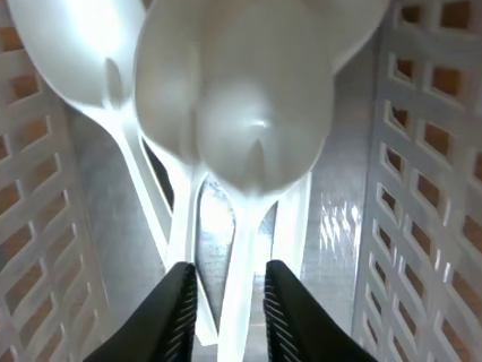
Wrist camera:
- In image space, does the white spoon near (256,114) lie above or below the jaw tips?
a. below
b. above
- b
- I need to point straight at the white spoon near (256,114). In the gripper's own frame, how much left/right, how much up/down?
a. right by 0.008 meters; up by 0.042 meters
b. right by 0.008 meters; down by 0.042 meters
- a
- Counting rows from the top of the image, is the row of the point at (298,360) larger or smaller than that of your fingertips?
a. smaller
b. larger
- b
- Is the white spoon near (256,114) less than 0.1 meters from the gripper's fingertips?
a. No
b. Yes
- b
